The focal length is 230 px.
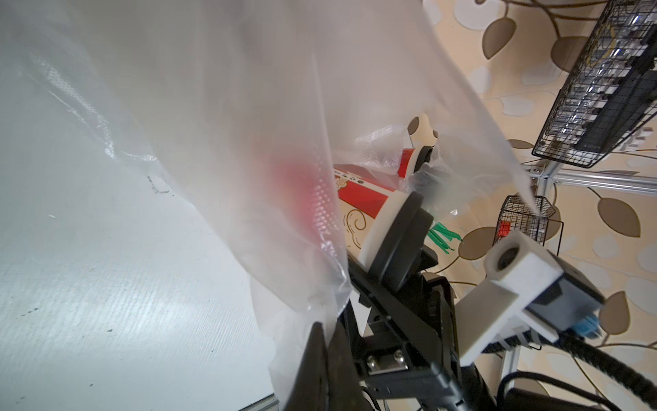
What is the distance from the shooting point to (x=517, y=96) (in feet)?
1.766

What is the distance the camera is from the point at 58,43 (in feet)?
0.469

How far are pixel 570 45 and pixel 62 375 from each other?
31.08 inches

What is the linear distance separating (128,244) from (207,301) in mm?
110

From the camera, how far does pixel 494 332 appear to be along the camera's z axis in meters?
0.162

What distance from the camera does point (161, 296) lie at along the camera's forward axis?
0.745ft

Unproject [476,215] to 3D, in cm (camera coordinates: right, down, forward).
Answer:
(52.2, 3.7, 80.6)

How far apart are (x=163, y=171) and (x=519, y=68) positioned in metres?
0.659

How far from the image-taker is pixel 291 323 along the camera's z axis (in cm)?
12.2

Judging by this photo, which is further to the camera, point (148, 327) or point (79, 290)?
point (148, 327)

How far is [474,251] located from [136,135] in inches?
35.41

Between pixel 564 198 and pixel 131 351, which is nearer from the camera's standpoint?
pixel 131 351

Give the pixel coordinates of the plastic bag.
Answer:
(178, 106)

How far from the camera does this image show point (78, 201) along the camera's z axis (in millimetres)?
167

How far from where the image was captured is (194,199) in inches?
8.83

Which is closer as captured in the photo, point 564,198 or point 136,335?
point 136,335

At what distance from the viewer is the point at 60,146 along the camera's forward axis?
155 millimetres

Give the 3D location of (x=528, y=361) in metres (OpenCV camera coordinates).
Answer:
(0.556, 0.407, 0.631)
